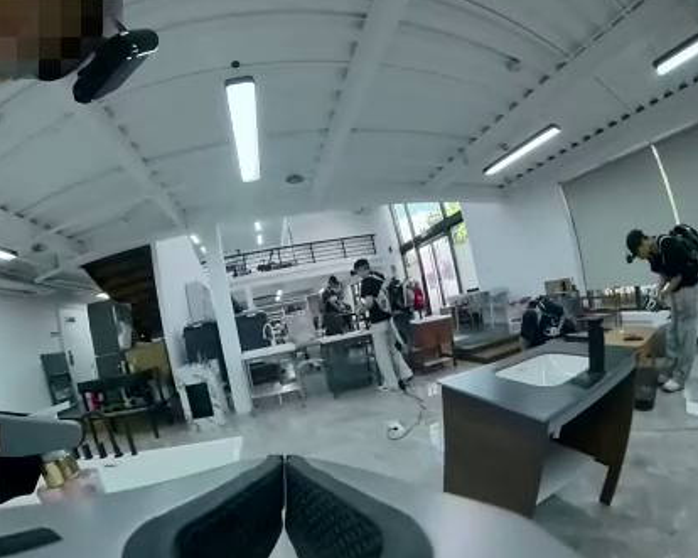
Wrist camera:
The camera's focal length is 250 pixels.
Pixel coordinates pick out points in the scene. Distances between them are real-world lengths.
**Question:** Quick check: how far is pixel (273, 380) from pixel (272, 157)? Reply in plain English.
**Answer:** Roughly 2.9 metres.

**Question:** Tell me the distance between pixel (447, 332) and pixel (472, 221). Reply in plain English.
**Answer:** Close to 3.2 metres.

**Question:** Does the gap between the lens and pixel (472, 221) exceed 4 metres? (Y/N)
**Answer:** Y

